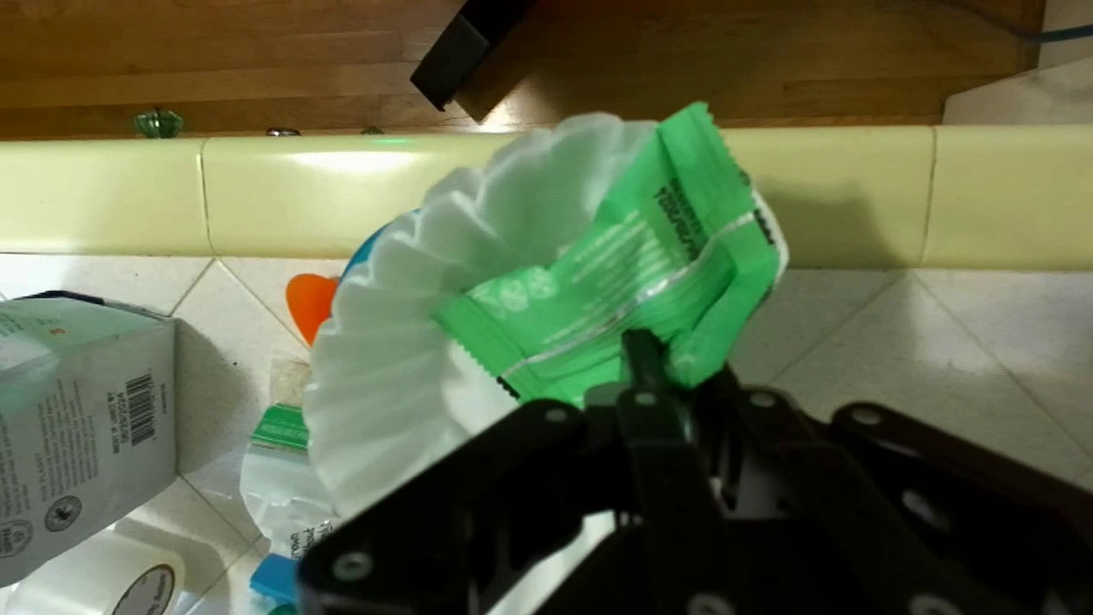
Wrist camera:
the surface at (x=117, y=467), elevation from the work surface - 4.2 cm
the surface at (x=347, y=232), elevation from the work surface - 0.0 cm
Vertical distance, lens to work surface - 26.3 cm
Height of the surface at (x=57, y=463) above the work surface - 6.7 cm
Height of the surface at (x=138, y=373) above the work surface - 2.6 cm
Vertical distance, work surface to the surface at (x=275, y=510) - 6.2 cm
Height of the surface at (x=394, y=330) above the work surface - 9.1 cm
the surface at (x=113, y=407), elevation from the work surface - 4.1 cm
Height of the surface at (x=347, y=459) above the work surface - 10.9 cm
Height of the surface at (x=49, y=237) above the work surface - 0.0 cm
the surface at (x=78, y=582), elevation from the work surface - 4.5 cm
